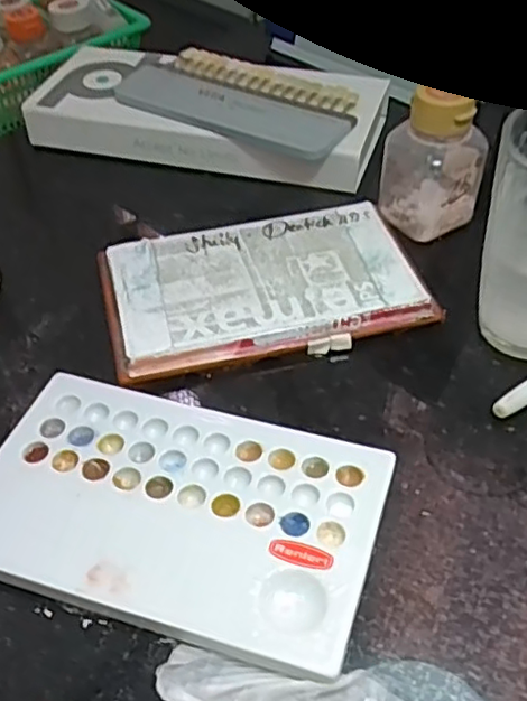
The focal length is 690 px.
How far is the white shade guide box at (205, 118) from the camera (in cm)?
43.1
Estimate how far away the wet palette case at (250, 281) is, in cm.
33.8
